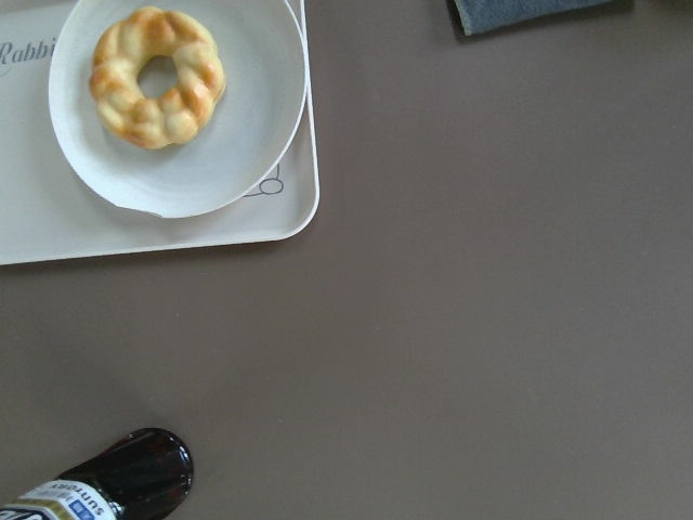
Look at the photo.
25 inches: is pixel [53, 432] farther than that from the camera? (Y/N)
N
Calculate the distance from pixel [609, 125] to pixel [244, 423]. (Unit: inches)
about 13.3 inches
What's the depth of pixel [190, 231] in this frame, in inches?
about 15.2 inches
Range to pixel [319, 287], in inches?
about 14.6 inches
Farther one, pixel [609, 125] or pixel [42, 179]?
pixel [42, 179]
How far away does pixel [132, 69] sit from the point where this was shot, in inches?
about 14.8 inches
Has pixel [244, 423] got more than 20 inches of space between it and the camera? (Y/N)
N
